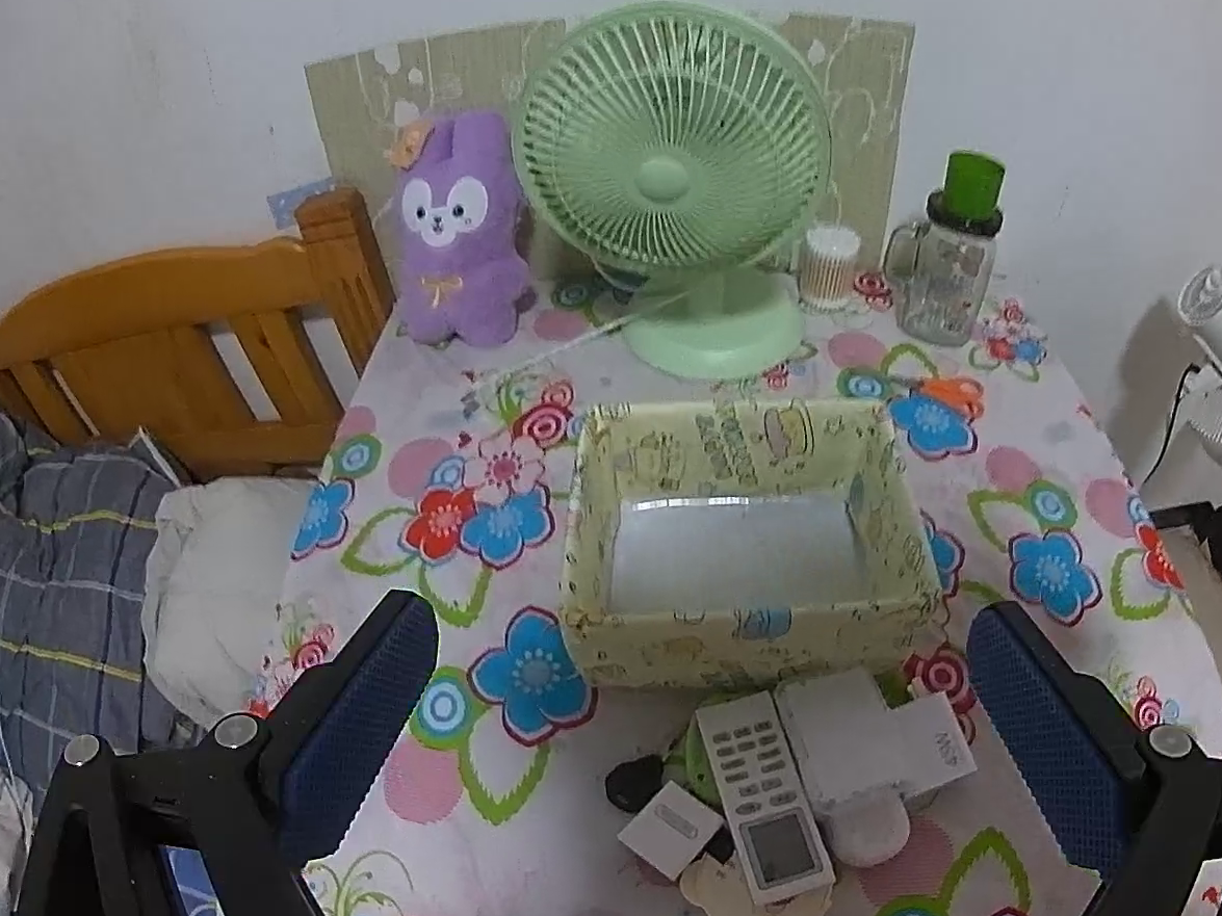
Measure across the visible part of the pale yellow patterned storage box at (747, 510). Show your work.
Real size ~ 17.5 cm
Edge pixels: (745, 401), (752, 684)
Size in pixels = sqrt((752 - 745)**2 + (684 - 401)**2) = 283 px
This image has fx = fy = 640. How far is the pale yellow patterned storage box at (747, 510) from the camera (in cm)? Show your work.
Depth = focal length * real size / size in pixels = 640 * 17.5 / 283 = 39.6 cm
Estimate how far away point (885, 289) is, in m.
0.666
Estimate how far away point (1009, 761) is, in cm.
32.0
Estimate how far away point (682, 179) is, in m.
0.385
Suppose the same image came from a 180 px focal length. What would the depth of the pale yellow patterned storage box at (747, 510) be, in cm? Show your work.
Depth = focal length * real size / size in pixels = 180 * 17.5 / 283 = 11.1 cm
